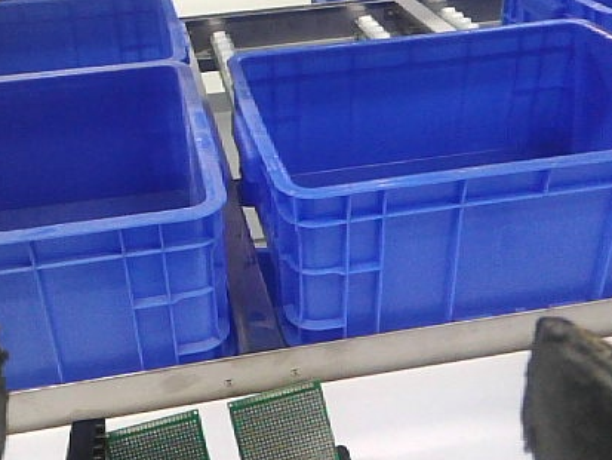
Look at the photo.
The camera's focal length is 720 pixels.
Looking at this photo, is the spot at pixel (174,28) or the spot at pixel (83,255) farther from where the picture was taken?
The spot at pixel (174,28)

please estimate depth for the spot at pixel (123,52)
1056 millimeters

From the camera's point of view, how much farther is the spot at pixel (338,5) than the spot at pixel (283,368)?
874 millimeters

